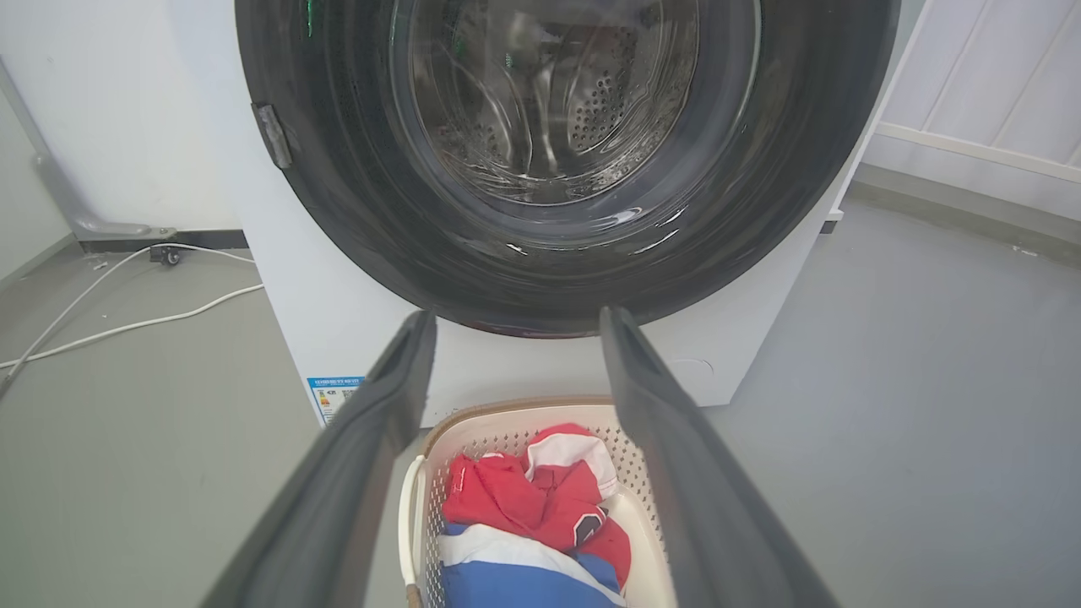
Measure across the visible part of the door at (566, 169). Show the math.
Actual size ≈ 48.0 cm
Opposite edges: (280, 169), (840, 169)
Apparent size = 840 - 280 = 560 px
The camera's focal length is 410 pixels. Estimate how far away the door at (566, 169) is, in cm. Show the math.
Distance = focal length × actual size / apparent size = 410 × 48.0 / 560 = 35.1 cm
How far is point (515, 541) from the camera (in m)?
0.37
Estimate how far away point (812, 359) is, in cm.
79.5
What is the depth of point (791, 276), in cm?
50.7
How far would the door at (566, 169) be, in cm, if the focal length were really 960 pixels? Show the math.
Distance = focal length × actual size / apparent size = 960 × 48.0 / 560 = 82.3 cm
